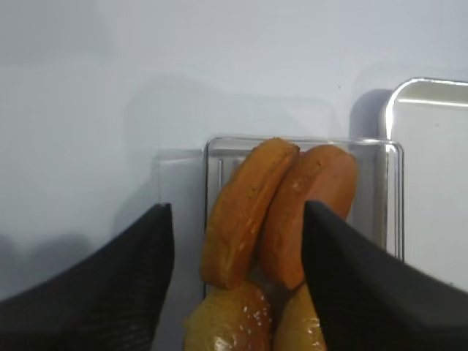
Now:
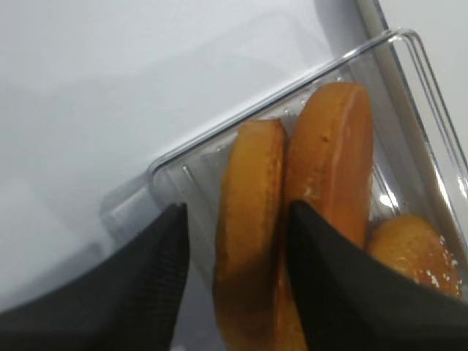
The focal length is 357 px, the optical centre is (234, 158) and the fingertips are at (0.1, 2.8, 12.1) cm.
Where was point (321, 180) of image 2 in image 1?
[306, 182]
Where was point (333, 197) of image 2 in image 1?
[308, 196]
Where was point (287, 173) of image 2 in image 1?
[288, 172]
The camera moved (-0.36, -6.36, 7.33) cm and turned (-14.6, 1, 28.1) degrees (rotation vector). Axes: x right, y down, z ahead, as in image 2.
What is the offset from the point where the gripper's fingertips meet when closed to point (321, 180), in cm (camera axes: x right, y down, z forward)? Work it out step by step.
Same point in image 1: (306, 182)
Lens distortion: small
Corrected for the turn = (306, 182) rotated by (14.6, -1, -28.1) degrees = (282, 57)
Parallax in y = 57 - 180 = -123 px
Pixels from centre = 57 - 158 = -101 px
Depth = (focal length * move down - pixels from centre * move ahead) / parallax = (357 * (-6.36) - (-101) * 7.33) / (-123) = (-2270.52 - (-740.33)) / (-123) = -1530.19 / (-123) = 12.4 cm
Right of the camera = (x - centre x) * depth / focal length = (321 - 234) * 12.4 / 357 = 3.0 cm
Down from the camera = (y - centre y) * depth / focal length = (180 - 158) * 12.4 / 357 = 0.8 cm
From the fingertips = (right, down, depth) - fingertips = (3.0, 0.8, 12.4) - (0.1, 2.8, 12.1) = (2.9, -2.0, 0.3) cm
If I closed now, would that point be between the fingertips? no
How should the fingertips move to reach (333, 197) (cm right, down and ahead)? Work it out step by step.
Same point in image 1: (308, 196)
Lens distortion: small
Corrected for the turn = (308, 196) rotated by (14.6, -1, -28.1) degrees = (290, 69)
Parallax in y = 69 - 197 = -128 px
Pixels from centre = 69 - 158 = -89 px
Depth = (focal length * move down - pixels from centre * move ahead) / parallax = (357 * (-6.36) - (-89) * 7.33) / (-128) = (-2270.52 - (-652.37)) / (-128) = -1618.15 / (-128) = 12.6 cm
Right of the camera = (x - centre x) * depth / focal length = (333 - 234) * 12.6 / 357 = 3.5 cm
Down from the camera = (y - centre y) * depth / focal length = (197 - 158) * 12.6 / 357 = 1.4 cm
From the fingertips = (right, down, depth) - fingertips = (3.5, 1.4, 12.6) - (0.1, 2.8, 12.1) = (3.4, -1.4, 0.5) cm
If I closed now, would that point be between the fingertips? maybe
